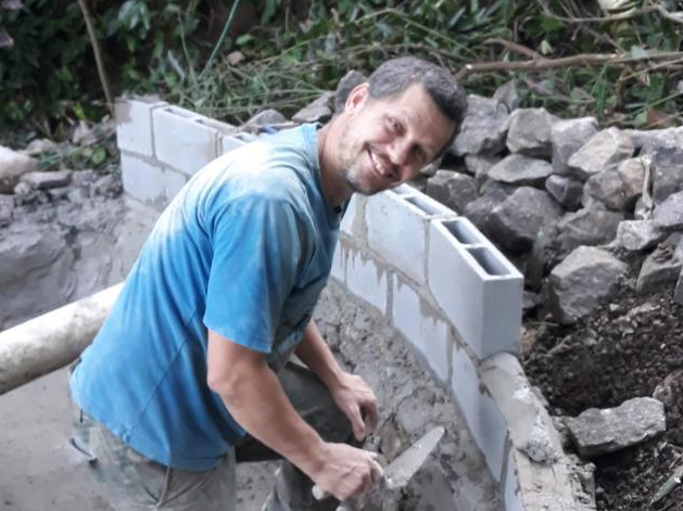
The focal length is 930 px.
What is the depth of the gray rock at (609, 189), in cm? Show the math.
Edge pixels: (591, 176), (633, 205)
Actual span ≈ 19.3 cm
Span in the image = √((633 − 591)² + (205 − 176)²) = 51 px
Distance from the camera = focal length × actual span ÷ span in the image = 930 × 19.3 ÷ 51 = 351.9 cm
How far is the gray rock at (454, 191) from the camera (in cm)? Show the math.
Edge pixels: (431, 175), (473, 200)
Actual span ≈ 20.2 cm
Span in the image = √((473 − 431)² + (200 − 175)²) = 49 px
Distance from the camera = focal length × actual span ÷ span in the image = 930 × 20.2 ÷ 49 = 383.4 cm
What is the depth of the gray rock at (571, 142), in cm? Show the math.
Edge pixels: (593, 117), (554, 172)
Actual span ≈ 27.3 cm
Span in the image = √((593 − 554)² + (172 − 117)²) = 67 px
Distance from the camera = focal length × actual span ÷ span in the image = 930 × 27.3 ÷ 67 = 378.9 cm
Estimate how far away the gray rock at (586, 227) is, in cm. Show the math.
Edge pixels: (558, 229), (623, 218)
Actual span ≈ 24.6 cm
Span in the image = √((623 − 558)² + (229 − 218)²) = 66 px
Distance from the camera = focal length × actual span ÷ span in the image = 930 × 24.6 ÷ 66 = 346.6 cm
